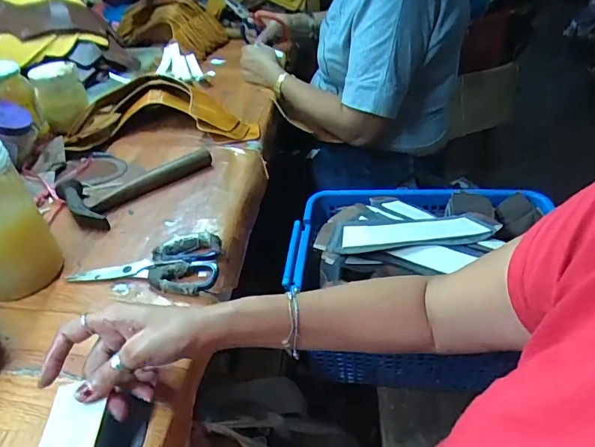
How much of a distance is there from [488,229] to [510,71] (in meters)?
1.395

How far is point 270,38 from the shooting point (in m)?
1.065

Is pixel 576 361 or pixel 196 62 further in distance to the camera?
pixel 196 62

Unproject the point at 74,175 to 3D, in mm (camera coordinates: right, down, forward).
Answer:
(-351, -76, 693)

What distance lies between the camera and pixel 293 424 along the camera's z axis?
2.211 feet

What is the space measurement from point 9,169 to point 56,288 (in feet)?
0.476

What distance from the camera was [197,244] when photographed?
0.546 m

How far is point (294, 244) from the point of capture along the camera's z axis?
72.9 centimetres

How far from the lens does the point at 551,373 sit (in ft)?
0.773

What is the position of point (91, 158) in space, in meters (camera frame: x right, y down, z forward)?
(-0.345, -0.109, 0.738)

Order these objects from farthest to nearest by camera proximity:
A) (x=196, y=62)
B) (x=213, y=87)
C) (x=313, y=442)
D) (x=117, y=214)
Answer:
1. (x=196, y=62)
2. (x=213, y=87)
3. (x=313, y=442)
4. (x=117, y=214)

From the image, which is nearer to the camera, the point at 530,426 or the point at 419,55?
the point at 530,426

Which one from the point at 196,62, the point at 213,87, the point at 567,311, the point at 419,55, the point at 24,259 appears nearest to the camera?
the point at 567,311

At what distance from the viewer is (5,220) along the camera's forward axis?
46.7 centimetres

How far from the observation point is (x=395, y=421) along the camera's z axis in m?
0.639

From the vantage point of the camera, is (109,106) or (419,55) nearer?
(419,55)

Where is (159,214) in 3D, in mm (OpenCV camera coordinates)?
(-191, -12, 608)

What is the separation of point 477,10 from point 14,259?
77.11 inches

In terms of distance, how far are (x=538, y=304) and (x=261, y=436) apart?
50.2cm

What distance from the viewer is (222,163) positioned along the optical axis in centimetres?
69.9

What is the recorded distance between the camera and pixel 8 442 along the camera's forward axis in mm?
380

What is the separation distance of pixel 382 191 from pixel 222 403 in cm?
47.7

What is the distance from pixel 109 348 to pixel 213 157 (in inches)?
15.24
